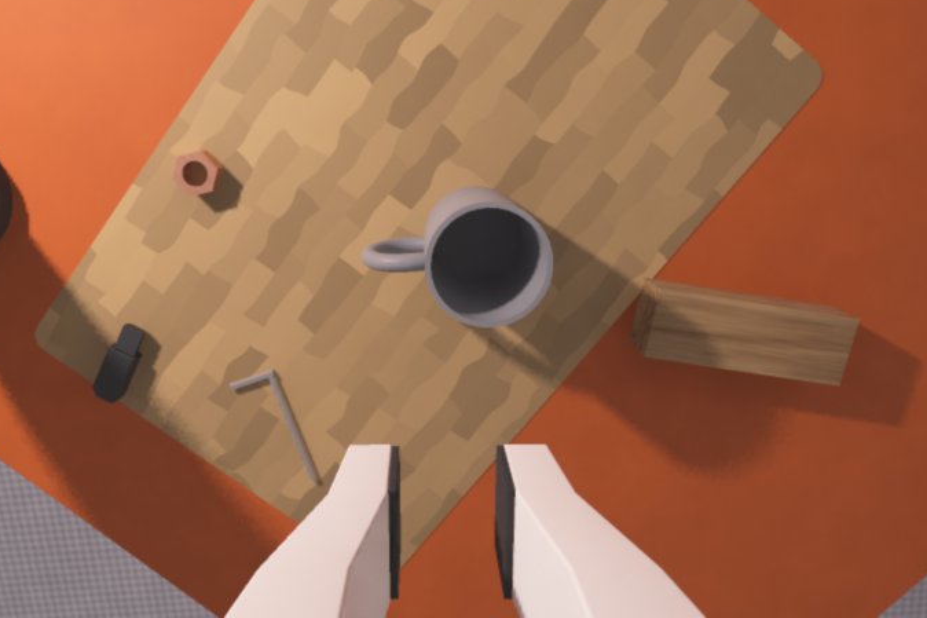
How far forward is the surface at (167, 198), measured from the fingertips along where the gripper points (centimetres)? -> 32 cm.
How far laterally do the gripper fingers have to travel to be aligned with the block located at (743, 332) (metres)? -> Right by 0.20 m.
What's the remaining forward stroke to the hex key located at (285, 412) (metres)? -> 0.31 m.
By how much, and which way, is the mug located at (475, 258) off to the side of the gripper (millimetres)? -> Right by 30 mm.
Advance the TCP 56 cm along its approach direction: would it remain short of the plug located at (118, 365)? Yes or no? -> No.
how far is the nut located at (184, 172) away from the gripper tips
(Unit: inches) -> 14 in.
